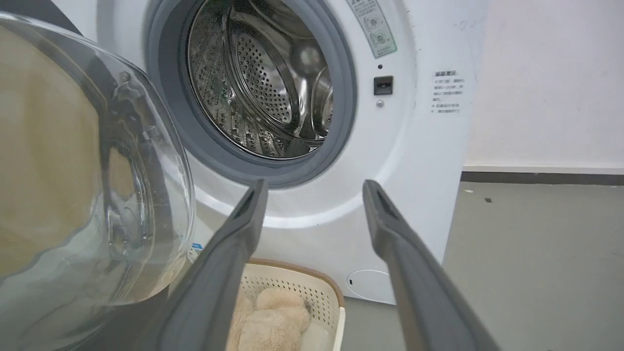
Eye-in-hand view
**I want to know how far the spot at pixel [331, 329] is from the pale plush toy at [273, 317]. Round it.**
Roughly 13 centimeters in a straight line.

**how far the perforated steel drum at [273, 88] from the grey rubber gasket at [341, 97]
Round it.**
Approximately 48 centimeters.

**Depth estimate for the perforated steel drum at [273, 88], please. Round it.**
About 73 centimeters.

**Which is nearer in depth, the grey rubber gasket at [341, 97] or the pale plush toy at [273, 317]?**
Should be the grey rubber gasket.

**Please compute the straight-line distance between the spot at pixel [420, 93] and the spot at pixel [216, 297]. Round it.**
Estimated: 28 centimeters.

**Work out how far the spot at pixel [216, 297] is from the camera's viewpoint. Round it.**
Close to 6 centimeters.

**Which one's further back, the spot at pixel [347, 302] or the spot at pixel [521, 81]?**
That would be the spot at pixel [521, 81].

**Can you tell me whether the spot at pixel [331, 329] or the spot at pixel [259, 78] is closer to the camera?**
The spot at pixel [331, 329] is nearer.

